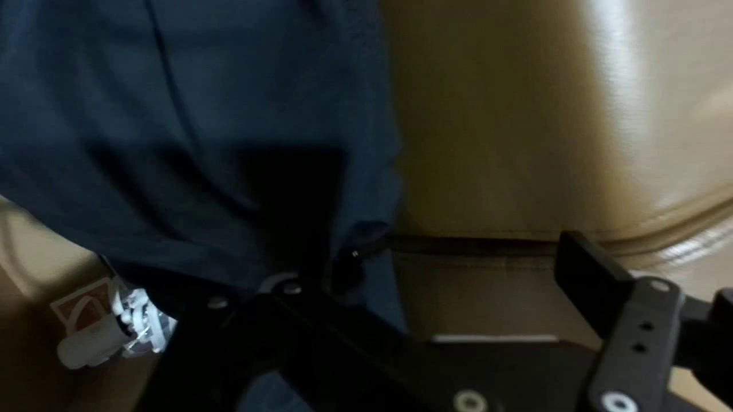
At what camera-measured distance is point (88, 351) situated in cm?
41.2

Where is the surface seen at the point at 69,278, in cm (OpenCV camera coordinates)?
(-30.2, 7.3, 42.5)

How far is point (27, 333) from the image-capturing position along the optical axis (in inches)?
15.54

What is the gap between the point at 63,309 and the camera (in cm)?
42.3

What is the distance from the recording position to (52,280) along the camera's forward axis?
419mm

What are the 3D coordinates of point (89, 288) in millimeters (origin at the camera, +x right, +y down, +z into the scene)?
(-282, 82, 424)

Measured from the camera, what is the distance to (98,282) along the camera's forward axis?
42.7cm

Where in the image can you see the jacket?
(171, 103)

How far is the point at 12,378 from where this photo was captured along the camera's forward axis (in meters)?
0.364

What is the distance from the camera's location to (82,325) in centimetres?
42.7

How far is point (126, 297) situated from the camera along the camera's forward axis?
1.346 ft
